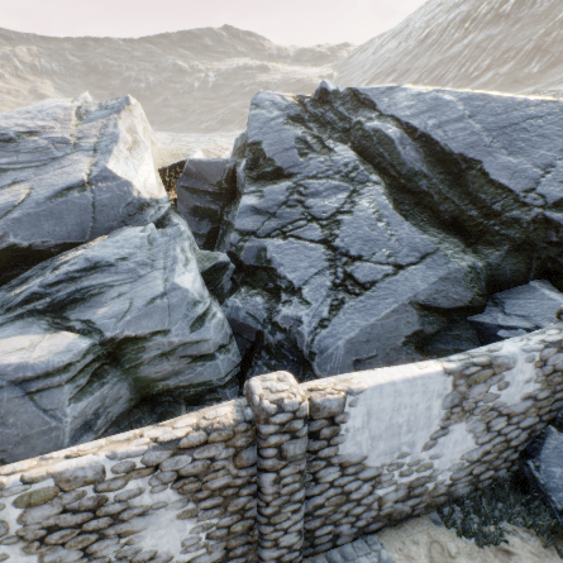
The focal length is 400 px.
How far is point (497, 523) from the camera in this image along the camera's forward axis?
25.4 feet

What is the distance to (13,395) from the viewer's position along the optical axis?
7.39 metres

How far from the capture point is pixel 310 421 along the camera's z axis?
581cm

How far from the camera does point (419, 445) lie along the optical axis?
6974mm

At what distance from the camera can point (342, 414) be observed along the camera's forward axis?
598cm

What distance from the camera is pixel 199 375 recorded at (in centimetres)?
951

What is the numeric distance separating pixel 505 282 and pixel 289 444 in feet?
23.5

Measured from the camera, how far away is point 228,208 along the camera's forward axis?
1572 centimetres

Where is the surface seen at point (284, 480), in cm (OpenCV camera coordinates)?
(0, 268, 583)

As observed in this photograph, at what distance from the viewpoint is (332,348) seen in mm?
8578

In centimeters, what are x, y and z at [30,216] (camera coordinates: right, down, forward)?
(-744, -192, 1114)

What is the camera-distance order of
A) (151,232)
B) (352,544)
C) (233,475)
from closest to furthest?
(233,475) → (352,544) → (151,232)

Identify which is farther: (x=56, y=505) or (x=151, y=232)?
(x=151, y=232)

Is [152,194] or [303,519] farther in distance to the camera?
[152,194]

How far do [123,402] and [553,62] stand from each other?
73778 mm

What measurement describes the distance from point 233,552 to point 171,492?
1.67 metres

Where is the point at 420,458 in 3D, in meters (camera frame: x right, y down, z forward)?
(2.19, 2.81, 7.11)

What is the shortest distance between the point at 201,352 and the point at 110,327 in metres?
2.10

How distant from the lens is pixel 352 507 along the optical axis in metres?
6.90

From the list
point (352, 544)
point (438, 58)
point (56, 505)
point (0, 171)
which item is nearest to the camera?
point (56, 505)

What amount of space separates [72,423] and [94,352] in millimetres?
1350

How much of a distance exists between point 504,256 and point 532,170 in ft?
7.83

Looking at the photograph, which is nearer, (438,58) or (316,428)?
(316,428)
